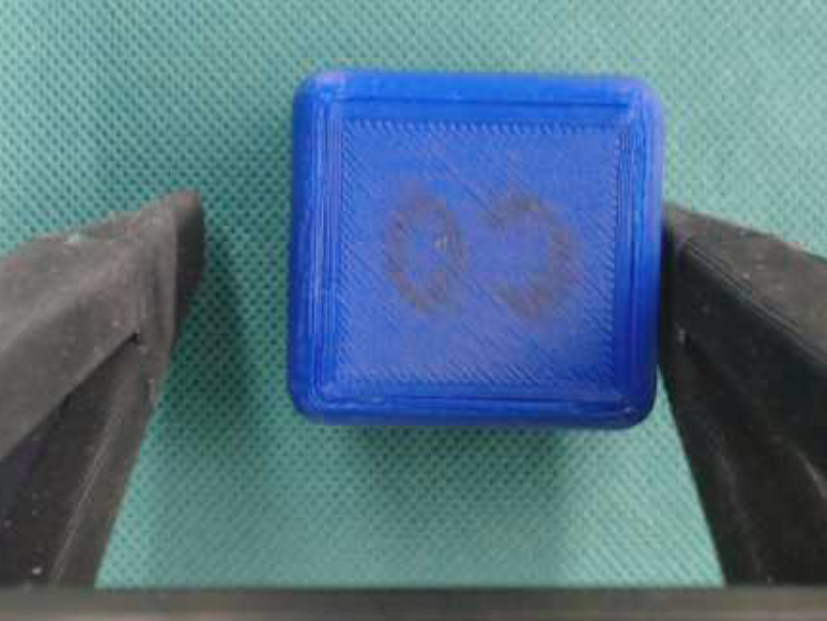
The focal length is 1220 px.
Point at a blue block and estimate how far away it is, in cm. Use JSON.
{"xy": [477, 213], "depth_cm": 13.4}
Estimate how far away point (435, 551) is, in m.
0.17
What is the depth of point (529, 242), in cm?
13.4
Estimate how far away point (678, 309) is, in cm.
14.0
